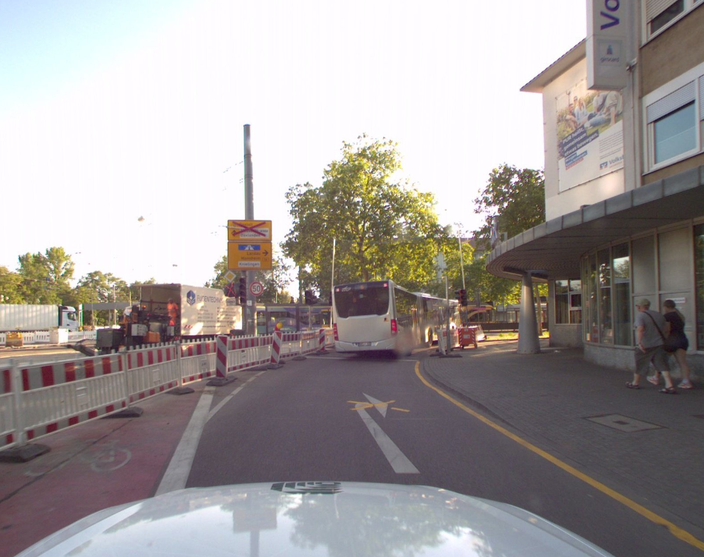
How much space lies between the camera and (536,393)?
8.44m

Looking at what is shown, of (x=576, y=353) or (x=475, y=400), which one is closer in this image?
(x=475, y=400)

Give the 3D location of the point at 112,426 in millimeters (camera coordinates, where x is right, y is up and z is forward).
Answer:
(-3601, -2166, 5842)

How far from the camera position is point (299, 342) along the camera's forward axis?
17.1 metres

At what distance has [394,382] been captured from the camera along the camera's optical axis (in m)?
10.8

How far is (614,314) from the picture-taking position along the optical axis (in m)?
11.0

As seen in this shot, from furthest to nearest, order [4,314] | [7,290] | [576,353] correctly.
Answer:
1. [7,290]
2. [4,314]
3. [576,353]

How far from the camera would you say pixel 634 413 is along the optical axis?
6702 mm

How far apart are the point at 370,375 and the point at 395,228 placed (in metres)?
20.5

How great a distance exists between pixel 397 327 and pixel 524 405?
897 centimetres

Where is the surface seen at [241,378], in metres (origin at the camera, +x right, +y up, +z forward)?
(-2.96, -2.59, 10.83)

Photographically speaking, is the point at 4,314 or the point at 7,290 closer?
the point at 4,314

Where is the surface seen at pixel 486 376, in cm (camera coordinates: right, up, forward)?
(326, -242, 1099)

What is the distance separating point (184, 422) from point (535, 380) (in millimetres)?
7692

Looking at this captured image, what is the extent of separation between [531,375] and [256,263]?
11.5 metres

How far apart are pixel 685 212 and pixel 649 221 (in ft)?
1.97

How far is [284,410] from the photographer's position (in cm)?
711

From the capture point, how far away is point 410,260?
32798mm

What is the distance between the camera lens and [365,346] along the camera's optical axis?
16136 mm

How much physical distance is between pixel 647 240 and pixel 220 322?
19.5 meters

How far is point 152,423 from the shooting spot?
19.1 feet

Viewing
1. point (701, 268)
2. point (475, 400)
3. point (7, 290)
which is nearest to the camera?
point (475, 400)
